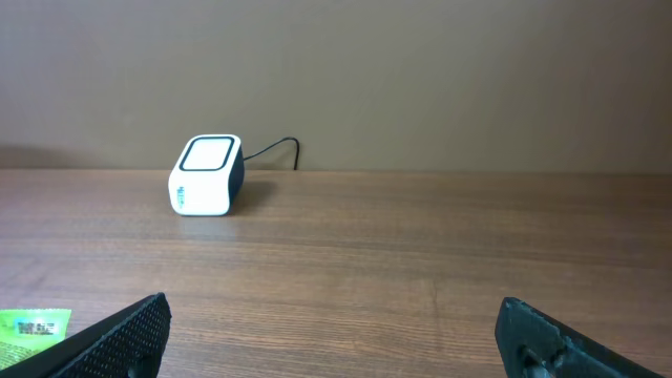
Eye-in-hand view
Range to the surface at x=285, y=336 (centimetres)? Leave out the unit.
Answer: 30.7
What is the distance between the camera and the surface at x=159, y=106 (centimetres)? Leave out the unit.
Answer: 61.9
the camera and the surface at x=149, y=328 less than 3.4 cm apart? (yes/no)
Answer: No.
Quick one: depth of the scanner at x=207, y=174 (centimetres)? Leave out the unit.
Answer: 48.6
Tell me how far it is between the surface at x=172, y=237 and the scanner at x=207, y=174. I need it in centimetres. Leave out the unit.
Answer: 9.8
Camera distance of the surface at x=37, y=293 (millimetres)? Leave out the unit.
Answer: 367
